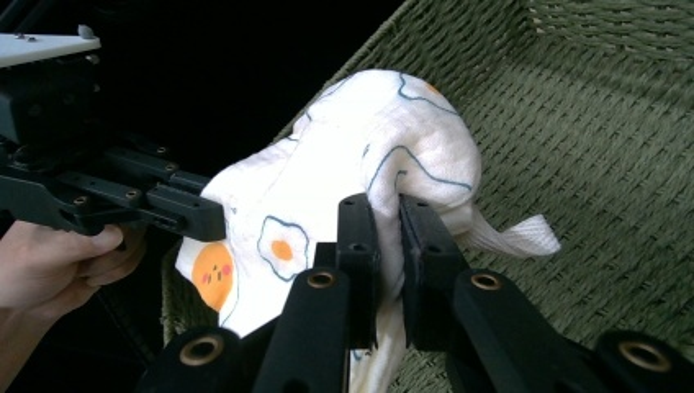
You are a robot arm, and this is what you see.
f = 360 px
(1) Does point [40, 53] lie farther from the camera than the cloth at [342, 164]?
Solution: yes
